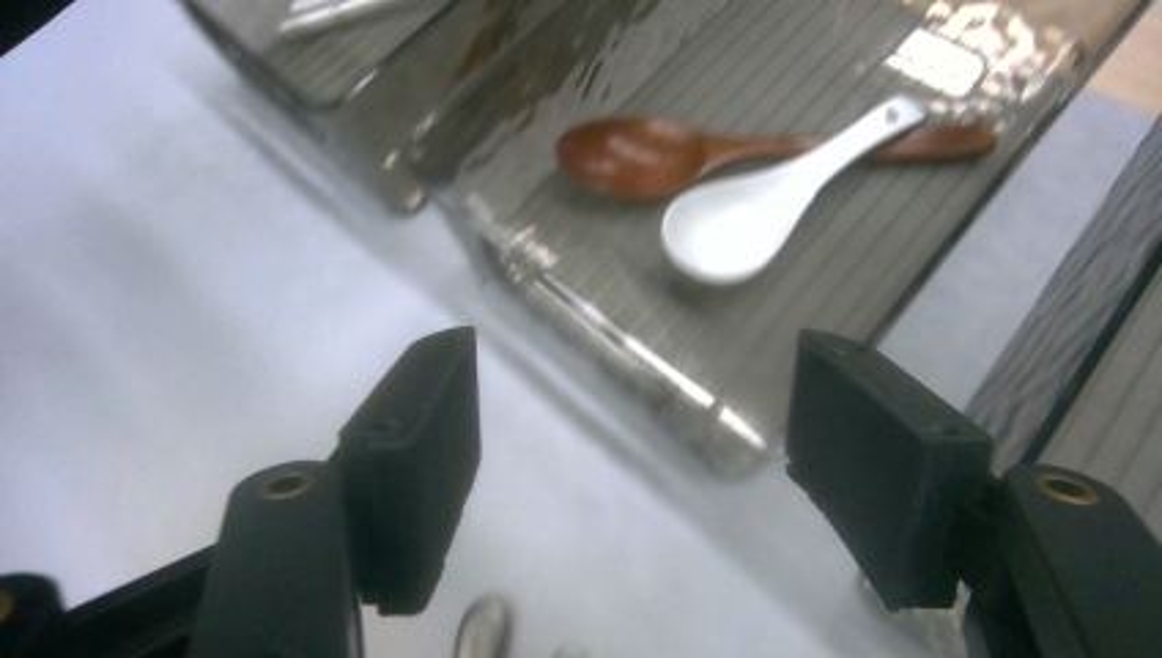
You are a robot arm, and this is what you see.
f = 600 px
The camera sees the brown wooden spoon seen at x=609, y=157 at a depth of 247 millimeters.
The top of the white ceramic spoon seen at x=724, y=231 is 24 millimeters above the tabletop.
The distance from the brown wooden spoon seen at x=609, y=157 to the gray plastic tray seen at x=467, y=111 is 62 millimeters.
